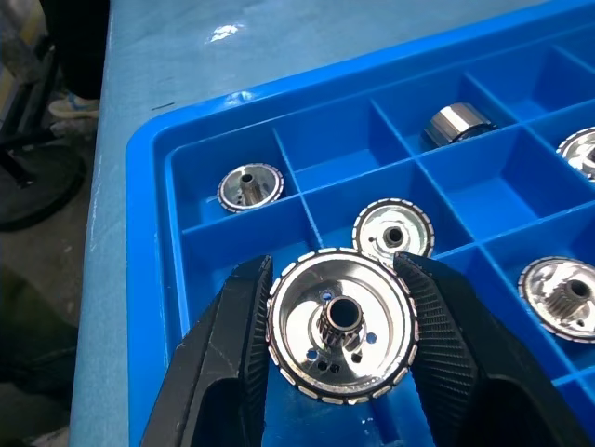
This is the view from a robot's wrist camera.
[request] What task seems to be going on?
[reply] A gripper is picking up or placing a round part at a divided tray.
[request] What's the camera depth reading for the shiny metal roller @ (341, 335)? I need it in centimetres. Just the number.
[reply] 8.2
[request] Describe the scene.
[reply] A black two-fingered gripper holds a shiny round part with a hollow central post above a blue tray split into compartments. Several similar parts sit in the tray, while other compartments are empty. The tray rests on a pale blue surface, with a dim floor visible at the left.
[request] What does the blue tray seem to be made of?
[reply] Molded plastic
